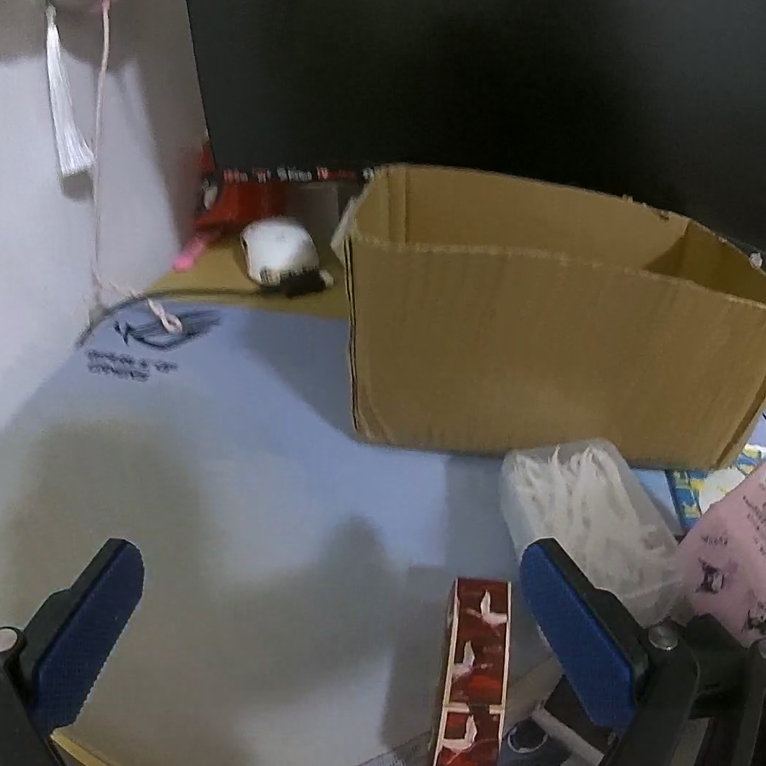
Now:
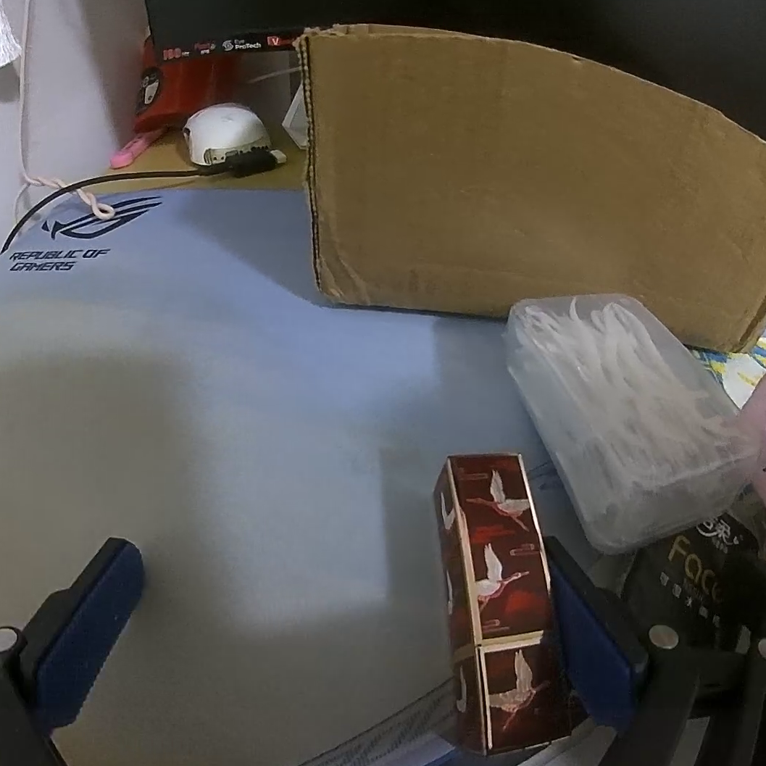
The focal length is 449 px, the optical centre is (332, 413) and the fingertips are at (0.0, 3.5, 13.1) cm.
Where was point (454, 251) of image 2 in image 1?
[461, 410]
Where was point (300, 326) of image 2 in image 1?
[337, 459]
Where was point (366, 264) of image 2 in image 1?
[392, 418]
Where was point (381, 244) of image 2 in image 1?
[404, 404]
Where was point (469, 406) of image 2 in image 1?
[468, 533]
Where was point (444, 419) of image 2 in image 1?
[448, 543]
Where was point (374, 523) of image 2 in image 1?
[387, 619]
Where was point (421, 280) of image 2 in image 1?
[435, 431]
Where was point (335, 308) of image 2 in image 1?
[367, 445]
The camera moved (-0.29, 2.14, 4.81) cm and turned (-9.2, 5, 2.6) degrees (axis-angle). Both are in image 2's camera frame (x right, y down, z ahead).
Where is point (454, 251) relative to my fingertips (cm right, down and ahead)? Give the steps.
Same point in image 1: (461, 410)
Lens distortion: too large to triangulate
Depth ~ 14.4 cm
Right of the camera ~ 4.2 cm
Down from the camera ~ -5.6 cm
From the fingertips = (right, down, depth) - fingertips = (4.2, -5.6, 14.4) - (0.0, 3.5, 13.1) = (4.2, -9.1, 1.3) cm
Between the fingers? no
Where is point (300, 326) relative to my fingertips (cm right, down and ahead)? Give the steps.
Same point in image 1: (337, 459)
Lens distortion: small
Corrected for the turn = (337, 459) rotated by (9.2, -5, -2.6) degrees = (298, 387)
Disparity in y = 387 - 326 = 61 px
Pixels from centre = 387 - 413 = -26 px
Depth = (focal length * move down - pixels from centre * move ahead) / disparity = (449 * 2.14 - (-26) * 4.81) / 61 = (960.86 - (-125.06)) / 61 = 1085.92 / 61 = 17.8 cm
Right of the camera = (x - centre x) * depth / focal length = (300 - 332) * 17.8 / 449 = -1.3 cm
Down from the camera = (y - centre y) * depth / focal length = (326 - 413) * 17.8 / 449 = -3.4 cm
From the fingertips = (right, down, depth) - fingertips = (-1.3, -3.4, 17.8) - (0.0, 3.5, 13.1) = (-1.3, -6.9, 4.7) cm
Between the fingers? no
